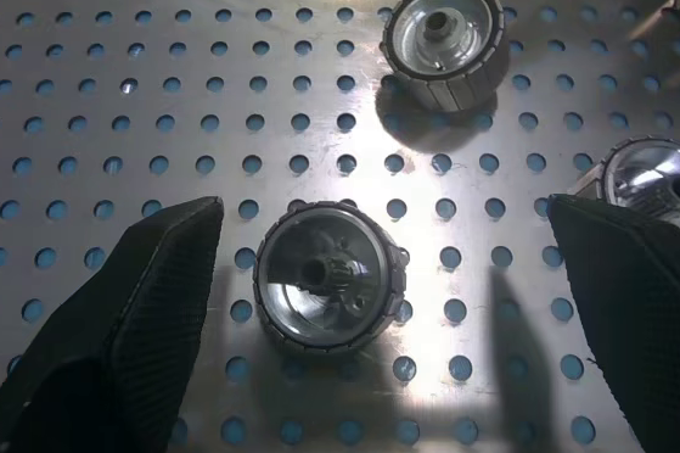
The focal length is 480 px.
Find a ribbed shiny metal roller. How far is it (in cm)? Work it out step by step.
Pixel: (443, 43)
Edges: (395, 73), (504, 18)
Size in the image = sqrt((504 - 395)^2 + (73 - 18)^2) = 122 px
Physical size ≈ 3.4 cm
Distance = focal length * physical size / size in the image = 480 * 3.4 / 122 = 13.4 cm
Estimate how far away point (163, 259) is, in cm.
7.3
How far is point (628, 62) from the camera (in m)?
0.161
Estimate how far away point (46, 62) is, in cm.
16.6
